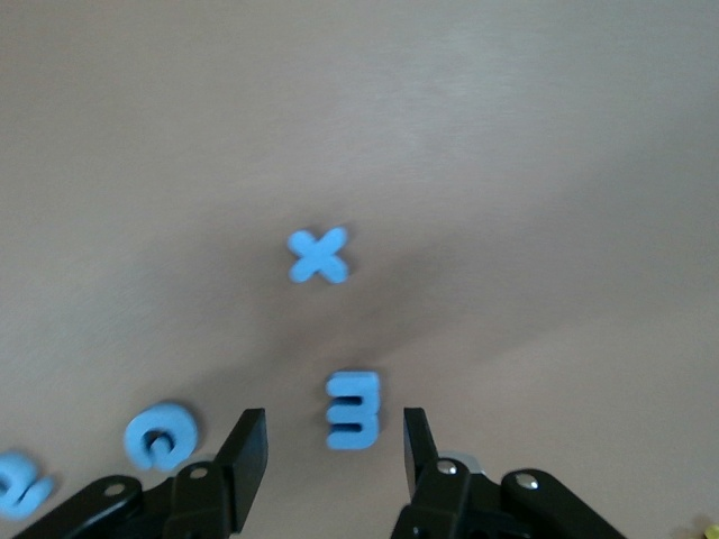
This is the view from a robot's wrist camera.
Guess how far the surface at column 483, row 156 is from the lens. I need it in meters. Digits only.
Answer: 0.190
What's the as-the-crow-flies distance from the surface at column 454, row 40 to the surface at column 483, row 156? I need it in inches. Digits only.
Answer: 1.9
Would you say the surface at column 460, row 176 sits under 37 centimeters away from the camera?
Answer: Yes
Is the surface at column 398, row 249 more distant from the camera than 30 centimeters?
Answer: No
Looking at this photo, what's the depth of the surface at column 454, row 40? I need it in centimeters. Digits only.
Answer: 18.1
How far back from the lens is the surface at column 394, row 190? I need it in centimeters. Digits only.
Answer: 19.2
